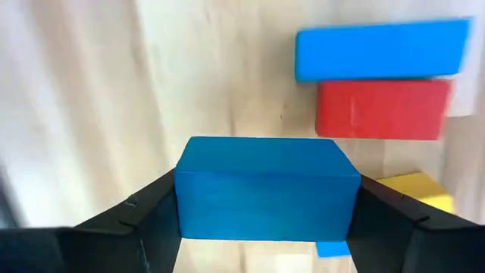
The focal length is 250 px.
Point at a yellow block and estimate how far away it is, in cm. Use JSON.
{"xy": [414, 185], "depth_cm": 14.1}
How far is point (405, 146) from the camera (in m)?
0.148
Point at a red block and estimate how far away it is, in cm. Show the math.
Pixel: (369, 109)
Opposite edges: (383, 80), (383, 138)
Size in the image = 138 - 80 = 58 px
Actual size ~ 3.1 cm
Distance = focal length * actual size / size in the image = 250 * 3.1 / 58 = 13.4 cm
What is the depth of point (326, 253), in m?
0.149
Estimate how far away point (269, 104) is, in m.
0.153
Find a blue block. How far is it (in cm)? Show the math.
Pixel: (267, 189)
Opposite edges: (175, 187), (357, 190)
Size in the image = sqrt((357 - 175)**2 + (190 - 187)**2) = 182 px
Actual size ~ 6.2 cm
Distance = focal length * actual size / size in the image = 250 * 6.2 / 182 = 8.5 cm
